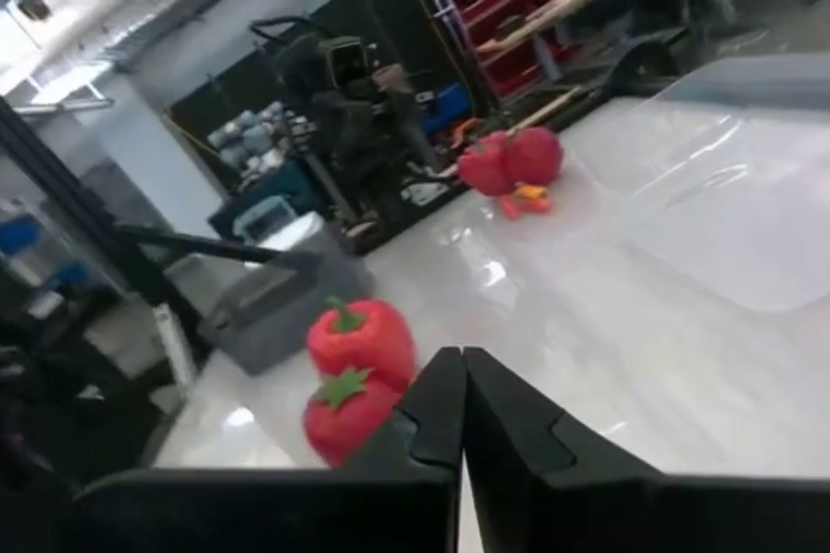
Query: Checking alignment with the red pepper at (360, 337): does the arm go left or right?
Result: left
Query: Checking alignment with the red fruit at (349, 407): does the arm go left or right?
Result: left
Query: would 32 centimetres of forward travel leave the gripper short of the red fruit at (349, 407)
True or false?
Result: false
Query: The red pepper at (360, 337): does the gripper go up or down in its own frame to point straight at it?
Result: down
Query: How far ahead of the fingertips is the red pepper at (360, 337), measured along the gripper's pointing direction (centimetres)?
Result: 23.3 centimetres
